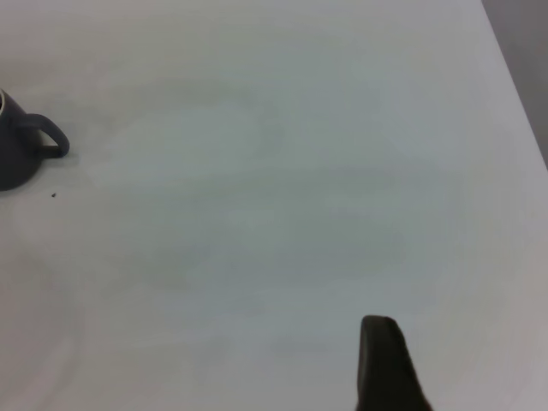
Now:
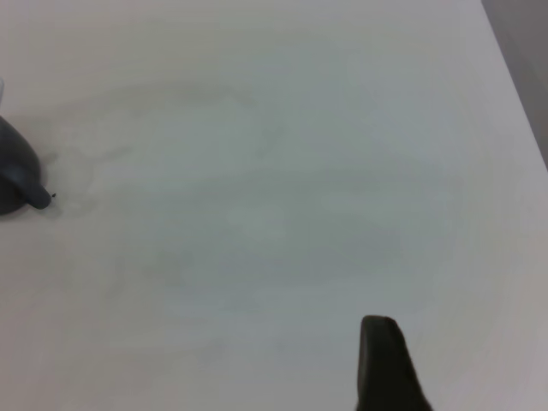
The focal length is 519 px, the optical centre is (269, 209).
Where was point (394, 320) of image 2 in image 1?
[394, 320]
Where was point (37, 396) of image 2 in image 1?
[32, 396]
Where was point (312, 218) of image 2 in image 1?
[312, 217]
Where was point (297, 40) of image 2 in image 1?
[297, 37]
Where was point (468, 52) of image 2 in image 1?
[469, 50]
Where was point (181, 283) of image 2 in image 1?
[178, 282]
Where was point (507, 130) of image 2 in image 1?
[507, 129]
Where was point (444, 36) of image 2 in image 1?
[445, 34]
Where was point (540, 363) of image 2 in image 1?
[540, 363]
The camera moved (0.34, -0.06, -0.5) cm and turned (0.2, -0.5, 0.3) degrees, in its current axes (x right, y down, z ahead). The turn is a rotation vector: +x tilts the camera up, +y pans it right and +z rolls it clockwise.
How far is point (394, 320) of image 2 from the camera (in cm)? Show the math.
Match in image 1: (394, 320)
Lens distortion: small
Corrected for the turn = (394, 320) rotated by (-0.2, 0.5, -0.3) degrees = (399, 321)
Disparity in x = 399 − 394 = 5 px, too small to triangulate
Depth by eye ≈ 47.9 cm
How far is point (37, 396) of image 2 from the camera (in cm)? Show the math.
Match in image 1: (32, 396)
Lens distortion: small
Corrected for the turn = (32, 396) rotated by (-0.2, 0.5, -0.3) degrees = (38, 399)
Disparity in y = 399 − 396 = 3 px, too small to triangulate
Depth by eye ≈ 45.2 cm
